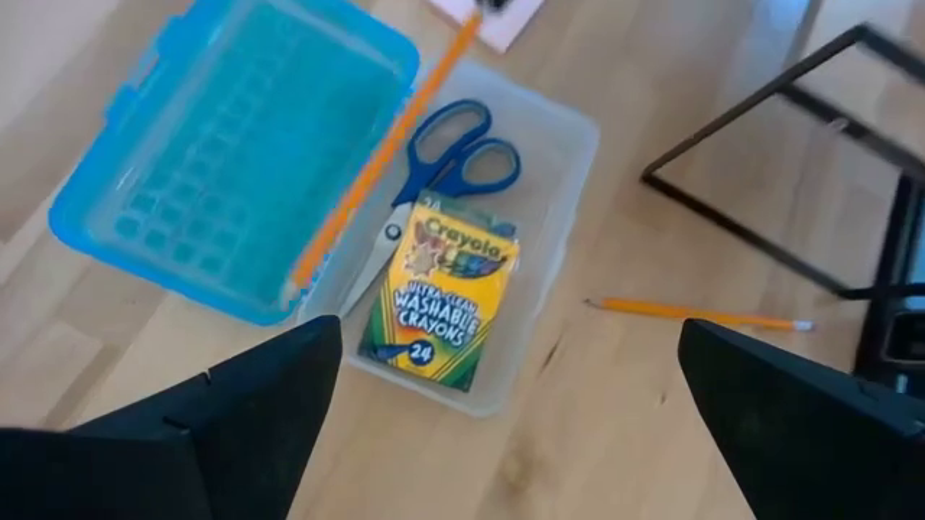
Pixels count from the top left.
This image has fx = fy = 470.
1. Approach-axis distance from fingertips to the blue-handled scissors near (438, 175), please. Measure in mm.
The blue-handled scissors near (438, 175): 240 millimetres.
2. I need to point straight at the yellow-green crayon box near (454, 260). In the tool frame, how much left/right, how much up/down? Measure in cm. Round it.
It's 2 centimetres left and 4 centimetres down in the gripper's frame.
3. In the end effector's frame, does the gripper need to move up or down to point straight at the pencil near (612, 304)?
To aim directly at the pencil near (612, 304), the end effector must shift, in its own frame, down.
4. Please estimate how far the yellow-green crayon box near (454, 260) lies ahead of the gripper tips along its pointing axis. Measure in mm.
177 millimetres more.
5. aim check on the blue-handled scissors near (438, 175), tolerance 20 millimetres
no
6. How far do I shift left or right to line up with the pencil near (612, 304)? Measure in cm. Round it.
Looks like 10 centimetres right.
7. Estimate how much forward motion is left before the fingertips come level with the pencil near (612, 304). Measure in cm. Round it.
Approximately 22 centimetres.
